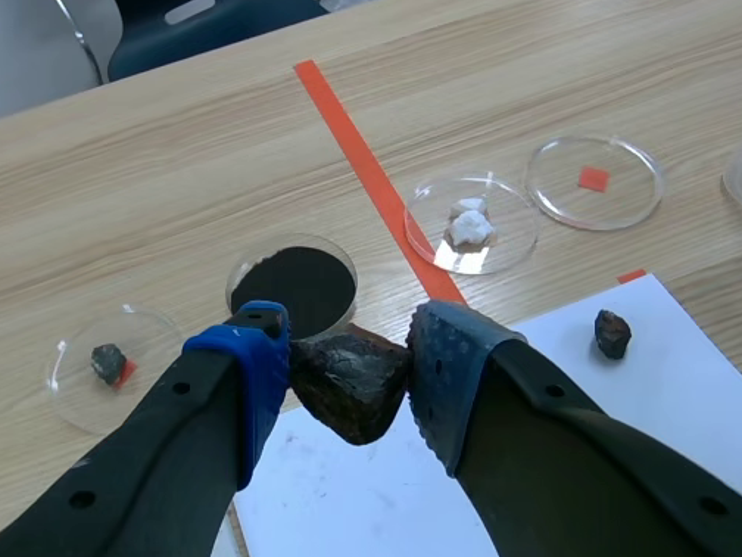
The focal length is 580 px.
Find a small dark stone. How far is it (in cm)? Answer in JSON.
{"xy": [108, 361], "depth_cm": 35.6}
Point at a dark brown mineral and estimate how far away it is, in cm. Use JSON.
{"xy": [351, 392], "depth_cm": 13.9}
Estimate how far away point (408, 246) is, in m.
0.402
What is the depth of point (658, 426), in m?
0.317
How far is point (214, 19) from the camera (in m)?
1.078
